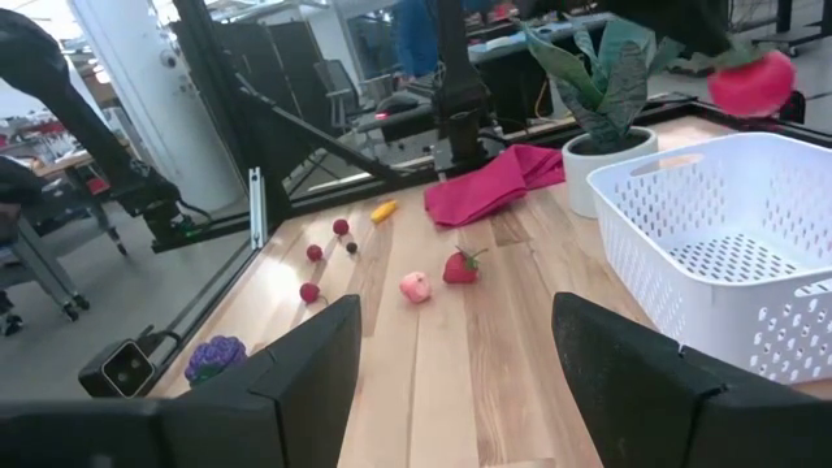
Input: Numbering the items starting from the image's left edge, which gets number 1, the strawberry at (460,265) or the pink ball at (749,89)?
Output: the strawberry
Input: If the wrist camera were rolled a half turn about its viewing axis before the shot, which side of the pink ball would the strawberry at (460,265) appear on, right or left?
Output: right
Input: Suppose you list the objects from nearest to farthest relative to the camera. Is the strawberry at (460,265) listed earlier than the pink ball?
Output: no
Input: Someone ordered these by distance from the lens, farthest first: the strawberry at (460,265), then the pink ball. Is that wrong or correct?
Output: correct
